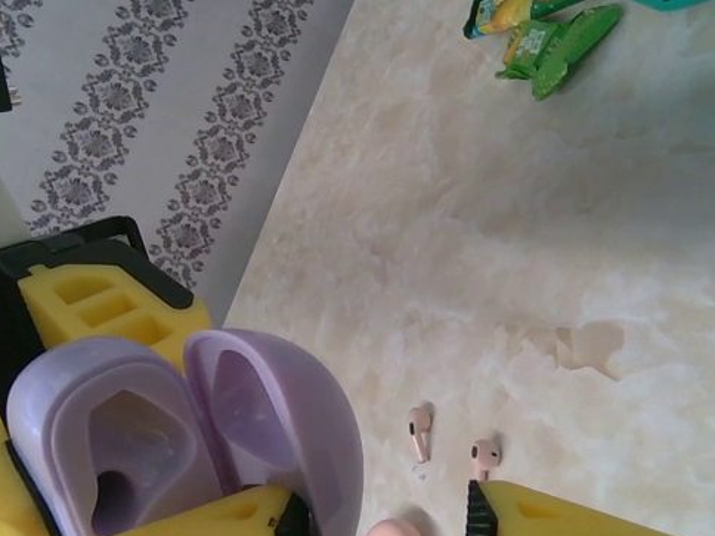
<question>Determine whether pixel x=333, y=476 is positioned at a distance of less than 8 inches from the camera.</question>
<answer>Yes</answer>
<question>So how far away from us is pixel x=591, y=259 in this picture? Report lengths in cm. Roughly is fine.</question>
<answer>That's 29 centimetres.</answer>
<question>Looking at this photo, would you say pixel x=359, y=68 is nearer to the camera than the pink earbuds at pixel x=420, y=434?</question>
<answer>No</answer>
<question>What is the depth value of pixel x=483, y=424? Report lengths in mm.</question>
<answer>It's about 313 millimetres away.</answer>
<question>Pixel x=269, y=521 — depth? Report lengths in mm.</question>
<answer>Looks like 75 millimetres.</answer>
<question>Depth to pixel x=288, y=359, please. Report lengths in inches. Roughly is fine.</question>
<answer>Approximately 3 inches.</answer>
